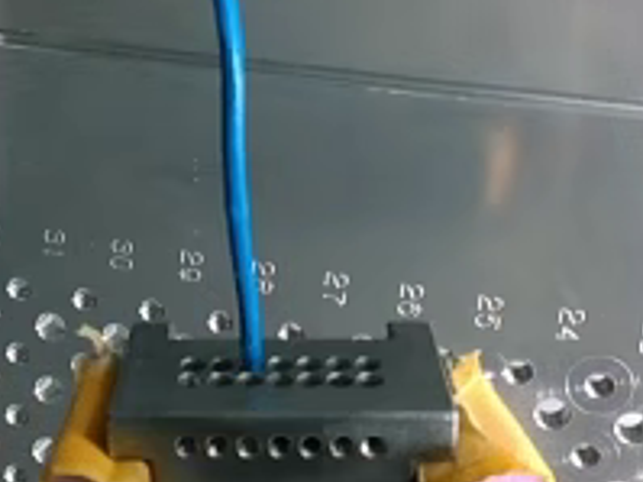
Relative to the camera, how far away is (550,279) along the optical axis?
24.8 centimetres

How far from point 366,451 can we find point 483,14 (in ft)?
0.477

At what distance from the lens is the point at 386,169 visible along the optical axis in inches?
9.71

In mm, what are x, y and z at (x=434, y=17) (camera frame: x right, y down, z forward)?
(27, -53, 235)

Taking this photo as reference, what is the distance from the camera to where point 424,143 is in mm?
243

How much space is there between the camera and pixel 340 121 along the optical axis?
0.245 metres

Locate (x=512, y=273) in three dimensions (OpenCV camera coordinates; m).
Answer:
(0.048, 0.008, 0.249)

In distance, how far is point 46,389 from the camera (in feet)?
0.926

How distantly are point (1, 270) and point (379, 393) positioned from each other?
18.3 cm

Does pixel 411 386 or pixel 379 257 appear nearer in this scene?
pixel 411 386

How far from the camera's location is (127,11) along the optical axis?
0.246 meters

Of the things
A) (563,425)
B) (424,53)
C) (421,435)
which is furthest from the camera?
(563,425)

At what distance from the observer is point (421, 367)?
0.123 m

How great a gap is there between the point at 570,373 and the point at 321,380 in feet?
0.488

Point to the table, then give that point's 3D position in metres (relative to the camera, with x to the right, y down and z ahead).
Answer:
(625, 195), at (0.073, -0.011, 0.239)

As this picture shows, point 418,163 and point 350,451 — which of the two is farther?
point 418,163

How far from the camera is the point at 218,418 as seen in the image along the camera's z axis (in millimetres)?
113

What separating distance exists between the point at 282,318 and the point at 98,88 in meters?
0.078

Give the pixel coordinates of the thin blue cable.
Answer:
(237, 134)
